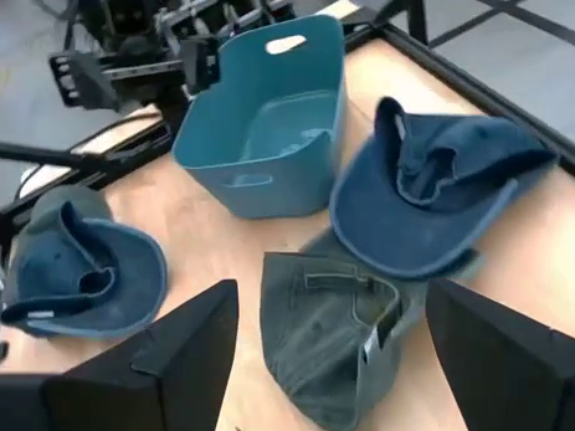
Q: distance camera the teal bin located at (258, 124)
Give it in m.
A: 0.641 m
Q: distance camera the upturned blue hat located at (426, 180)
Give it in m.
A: 0.454 m
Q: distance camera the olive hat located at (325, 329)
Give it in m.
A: 0.386 m
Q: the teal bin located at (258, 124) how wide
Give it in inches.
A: 7.9 in
